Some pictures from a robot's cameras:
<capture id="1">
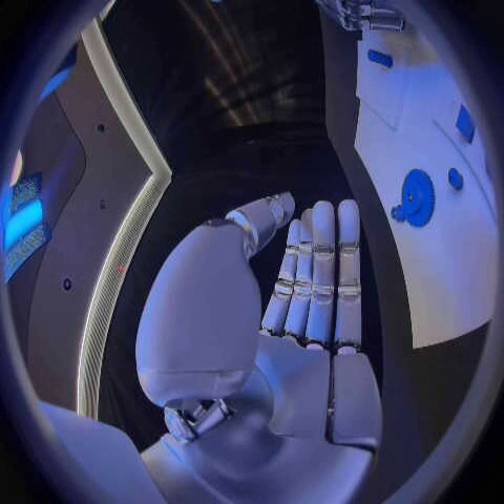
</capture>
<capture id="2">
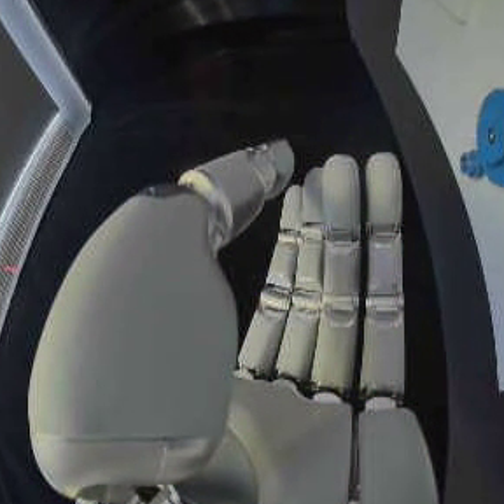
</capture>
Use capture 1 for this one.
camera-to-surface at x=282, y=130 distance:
82.6 cm.
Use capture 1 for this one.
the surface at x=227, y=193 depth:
84.8 cm.
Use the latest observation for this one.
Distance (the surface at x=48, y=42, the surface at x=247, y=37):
142.9 cm.
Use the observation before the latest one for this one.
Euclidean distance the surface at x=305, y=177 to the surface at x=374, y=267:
54.2 cm.
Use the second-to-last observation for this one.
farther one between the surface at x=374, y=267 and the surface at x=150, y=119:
The surface at x=150, y=119.
